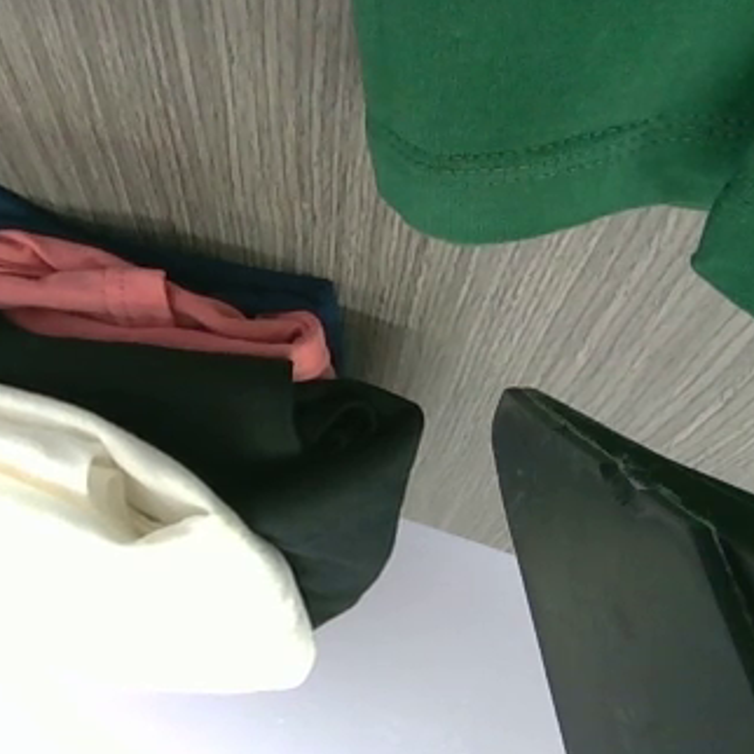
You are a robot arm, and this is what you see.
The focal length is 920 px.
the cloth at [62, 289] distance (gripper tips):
0.135 m.
